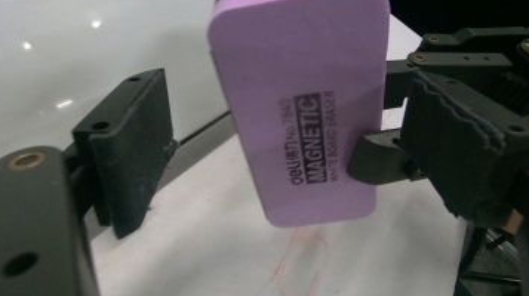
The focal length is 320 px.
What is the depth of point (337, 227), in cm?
22.1
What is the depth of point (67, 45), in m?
0.126
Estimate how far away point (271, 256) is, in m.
0.190
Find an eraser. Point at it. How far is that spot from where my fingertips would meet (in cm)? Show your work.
Where the fingertips would meet: at (282, 106), depth ≈ 10.8 cm
Eraser: at (303, 59), depth ≈ 9.0 cm
Forward = object depth - fingertip depth = 9.0 - 10.8 = -1.8 cm
Right of the fingertips ≈ 0.5 cm
Down from the fingertips ≈ -1.2 cm
Straight-line distance = √(forward² + right² + down²) = √((-1.8)² + 0.5² + (-1.2)²) = 2.2 cm
